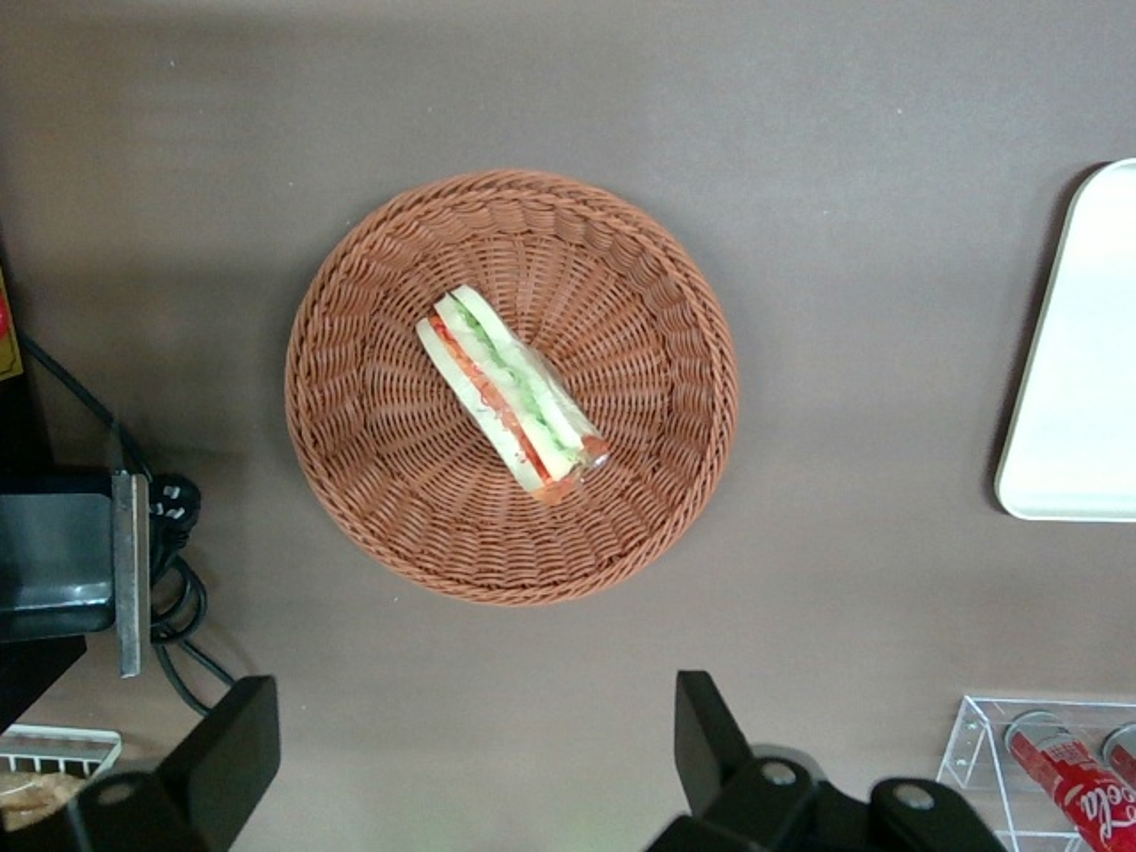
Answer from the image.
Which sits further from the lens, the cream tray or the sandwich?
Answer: the cream tray
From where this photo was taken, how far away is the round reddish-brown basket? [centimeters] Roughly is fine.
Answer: 48cm
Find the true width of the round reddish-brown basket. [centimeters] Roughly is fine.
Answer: 29cm
